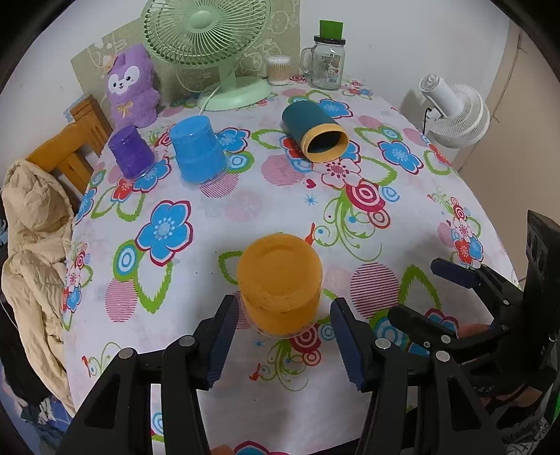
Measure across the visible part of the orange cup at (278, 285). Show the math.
Actual size ≈ 5.0 cm
Edges: (238, 285), (321, 285)
Size in pixels = 321 - 238 = 83 px
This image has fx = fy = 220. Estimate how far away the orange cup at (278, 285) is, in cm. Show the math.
Distance = focal length × actual size / size in pixels = 220 × 5.0 / 83 = 13.3 cm
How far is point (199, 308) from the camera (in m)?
0.20
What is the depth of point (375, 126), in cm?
33.9
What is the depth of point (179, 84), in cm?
40.1
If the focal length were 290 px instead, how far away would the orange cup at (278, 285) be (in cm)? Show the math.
Distance = focal length × actual size / size in pixels = 290 × 5.0 / 83 = 17.5 cm
